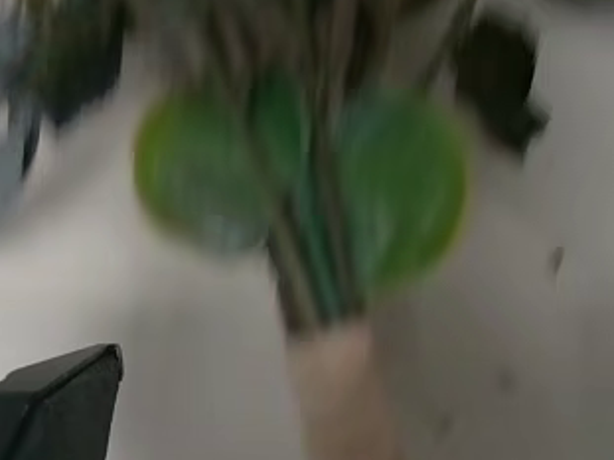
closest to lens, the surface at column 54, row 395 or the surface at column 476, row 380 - the surface at column 54, row 395
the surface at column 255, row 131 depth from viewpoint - 11.0 cm
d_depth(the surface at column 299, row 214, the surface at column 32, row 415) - 3.3 cm
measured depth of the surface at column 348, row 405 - 11.2 cm
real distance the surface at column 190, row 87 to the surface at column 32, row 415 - 5.4 cm
